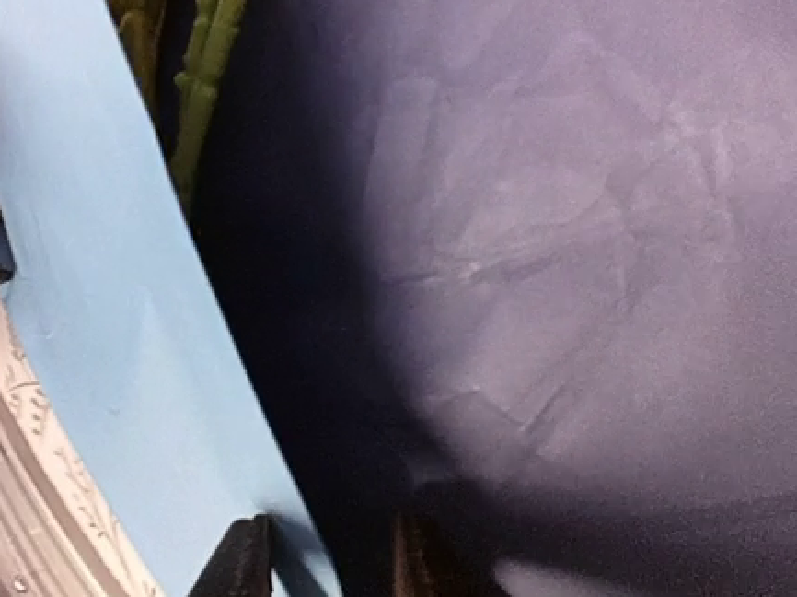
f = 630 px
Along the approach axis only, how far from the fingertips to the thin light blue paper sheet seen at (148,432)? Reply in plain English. The approach depth from the fingertips to the thin light blue paper sheet seen at (148,432) is about 3.8 centimeters.
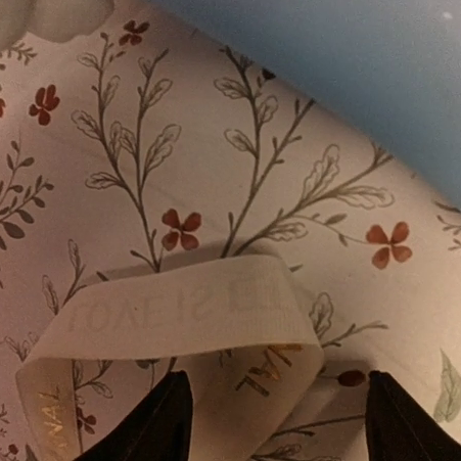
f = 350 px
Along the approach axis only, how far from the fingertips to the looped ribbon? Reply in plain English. The approach depth from the fingertips to the looped ribbon is about 1.1 centimeters.
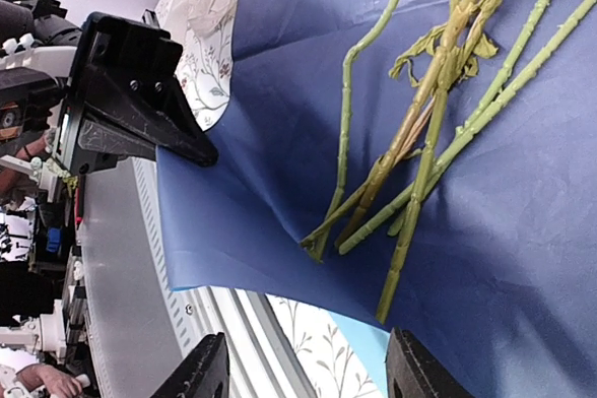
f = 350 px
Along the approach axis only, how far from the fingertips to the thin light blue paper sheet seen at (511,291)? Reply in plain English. The approach depth from the fingertips to the thin light blue paper sheet is about 2.7 centimeters.
